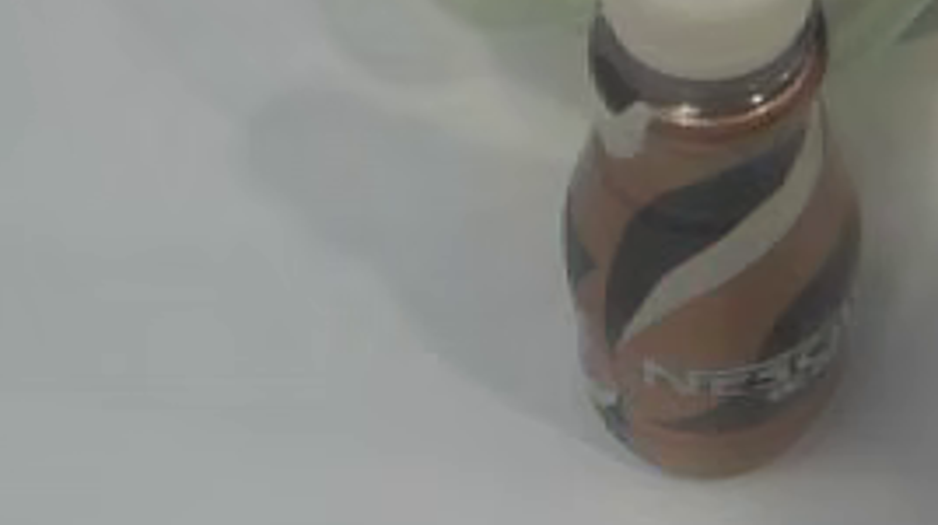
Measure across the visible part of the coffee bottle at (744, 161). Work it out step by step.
Physical size ≈ 4.4 cm
Edge pixels: (582, 161), (838, 161)
Apparent size = 838 − 582 = 256 px
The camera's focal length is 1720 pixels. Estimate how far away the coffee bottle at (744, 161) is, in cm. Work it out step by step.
Distance = focal length × physical size ÷ apparent size = 1720 × 4.4 ÷ 256 = 29.6 cm
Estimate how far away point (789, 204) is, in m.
0.289
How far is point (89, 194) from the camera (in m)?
0.428
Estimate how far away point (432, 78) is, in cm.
43.5
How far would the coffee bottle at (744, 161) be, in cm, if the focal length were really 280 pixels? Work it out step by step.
Distance = focal length × physical size ÷ apparent size = 280 × 4.4 ÷ 256 = 4.8 cm
